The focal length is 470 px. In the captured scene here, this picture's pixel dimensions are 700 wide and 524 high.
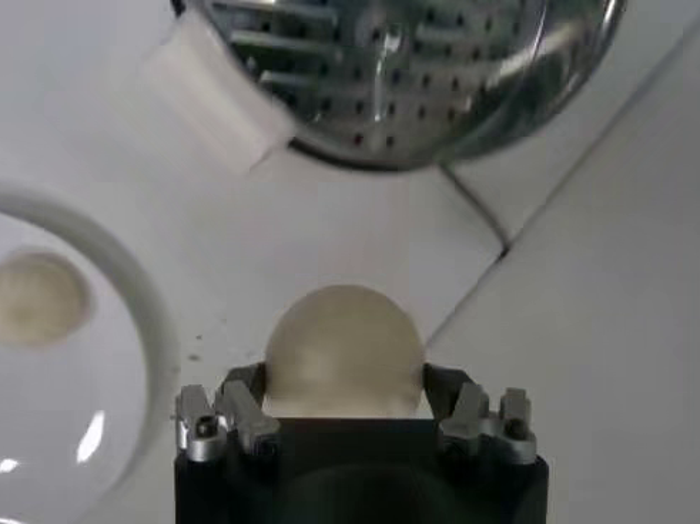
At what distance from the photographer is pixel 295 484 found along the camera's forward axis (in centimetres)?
13.1

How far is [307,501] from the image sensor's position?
0.123 metres

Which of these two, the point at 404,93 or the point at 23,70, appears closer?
the point at 404,93

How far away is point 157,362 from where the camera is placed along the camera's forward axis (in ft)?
1.485

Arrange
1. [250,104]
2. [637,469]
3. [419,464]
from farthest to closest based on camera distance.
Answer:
[637,469] > [250,104] > [419,464]

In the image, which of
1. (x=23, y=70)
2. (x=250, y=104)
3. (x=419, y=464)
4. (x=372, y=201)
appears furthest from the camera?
(x=372, y=201)

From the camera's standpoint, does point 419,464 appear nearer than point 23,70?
Yes

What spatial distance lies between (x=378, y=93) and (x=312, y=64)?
0.051 m

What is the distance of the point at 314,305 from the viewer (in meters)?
0.236

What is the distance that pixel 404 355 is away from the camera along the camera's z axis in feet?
0.769

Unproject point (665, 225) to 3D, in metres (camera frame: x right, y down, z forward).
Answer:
(0.409, -0.047, 0.636)

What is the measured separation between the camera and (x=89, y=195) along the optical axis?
417 mm

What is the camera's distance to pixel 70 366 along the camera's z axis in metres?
0.421

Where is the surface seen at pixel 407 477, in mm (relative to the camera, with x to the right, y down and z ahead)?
(16, 62, 137)

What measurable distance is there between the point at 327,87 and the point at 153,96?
19.4cm

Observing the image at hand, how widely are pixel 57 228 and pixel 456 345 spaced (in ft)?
1.419

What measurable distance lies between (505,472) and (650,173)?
60.3 centimetres

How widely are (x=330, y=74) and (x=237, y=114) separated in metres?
0.092

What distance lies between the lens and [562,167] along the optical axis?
57.8 cm

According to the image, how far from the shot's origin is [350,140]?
0.340 meters

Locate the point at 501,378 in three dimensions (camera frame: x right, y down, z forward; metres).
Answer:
(0.182, 0.141, 0.580)

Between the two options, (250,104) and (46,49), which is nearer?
(250,104)

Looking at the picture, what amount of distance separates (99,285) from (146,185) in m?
0.101
